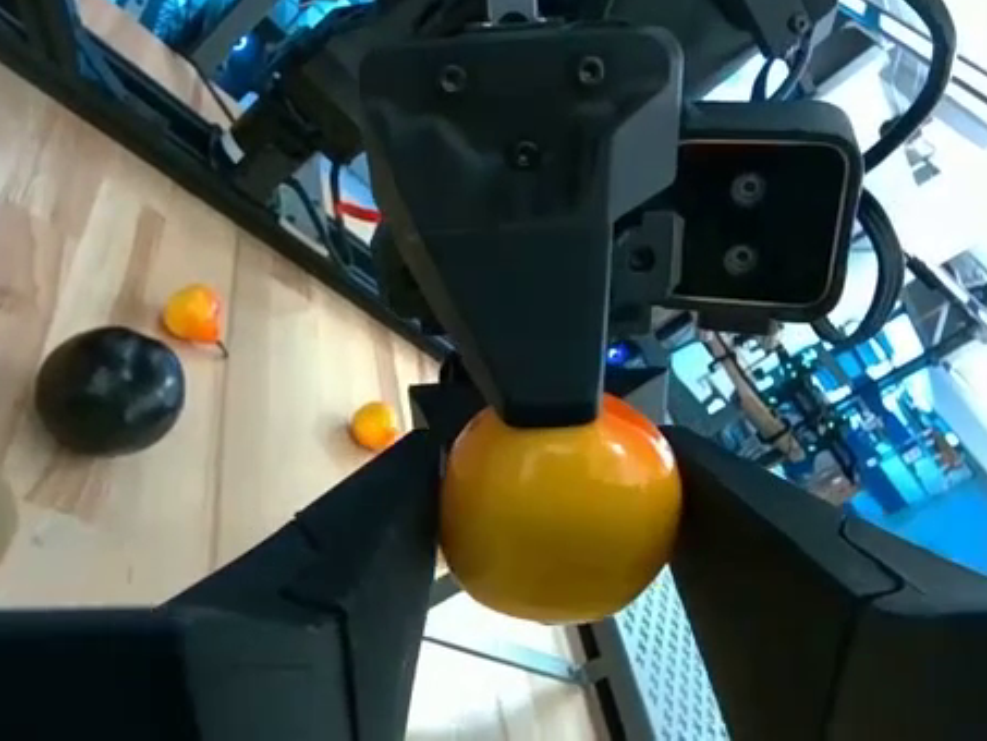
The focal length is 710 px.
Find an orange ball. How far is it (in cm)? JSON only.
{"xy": [558, 493], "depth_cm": 8.3}
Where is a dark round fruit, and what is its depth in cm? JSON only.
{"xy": [110, 384], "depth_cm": 29.8}
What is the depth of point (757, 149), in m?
0.163
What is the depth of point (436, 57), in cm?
12.0
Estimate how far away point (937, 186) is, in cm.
408.5
